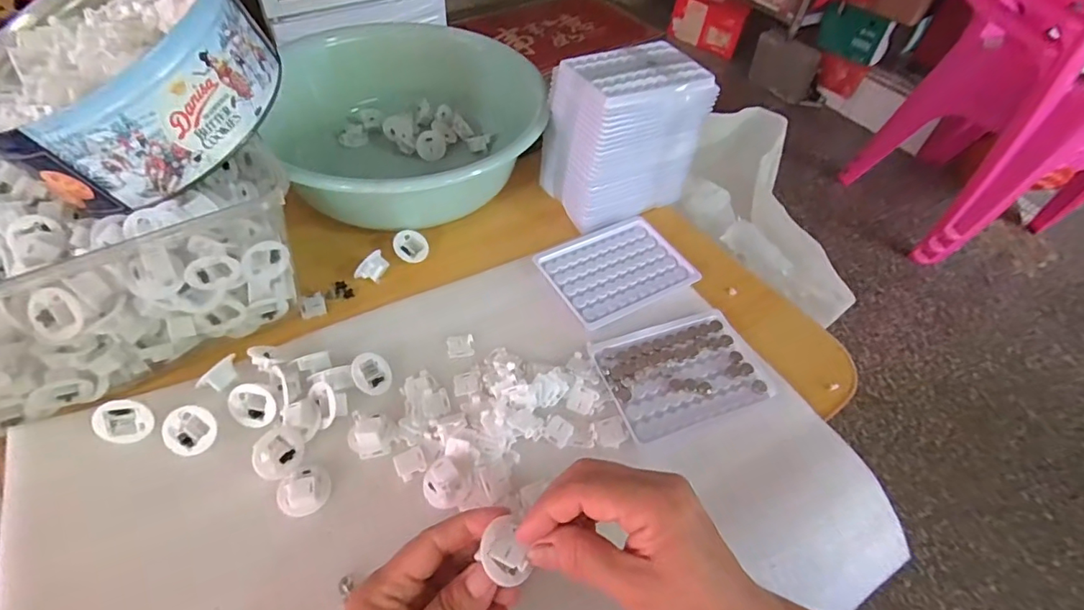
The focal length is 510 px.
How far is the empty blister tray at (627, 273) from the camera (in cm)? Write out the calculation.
Edges: (533, 258), (701, 276)
Real span: about 15.9 cm
Span in pixels = sqrt((701 - 533)^2 + (276 - 258)^2) = 169 px
Depth = focal length * real span / span in pixels = 510 * 15.9 / 169 = 48.0 cm
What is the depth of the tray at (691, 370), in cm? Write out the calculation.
Edges: (613, 396), (743, 348)
Real span: about 11.2 cm
Span in pixels = sqrt((743 - 613)^2 + (396 - 348)^2) = 139 px
Depth = focal length * real span / span in pixels = 510 * 11.2 / 139 = 41.1 cm
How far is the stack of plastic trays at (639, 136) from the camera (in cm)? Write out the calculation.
Edges: (630, 46), (628, 217)
Real span: about 17.4 cm
Span in pixels = sqrt((630 - 628)^2 + (217 - 46)^2) = 171 px
Depth = focal length * real span / span in pixels = 510 * 17.4 / 171 = 51.9 cm
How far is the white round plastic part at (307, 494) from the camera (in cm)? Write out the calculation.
Edges: (276, 491), (331, 491)
Real span: about 3.6 cm
Span in pixels = 331 - 276 = 55 px
Depth = focal length * real span / span in pixels = 510 * 3.6 / 55 = 33.4 cm
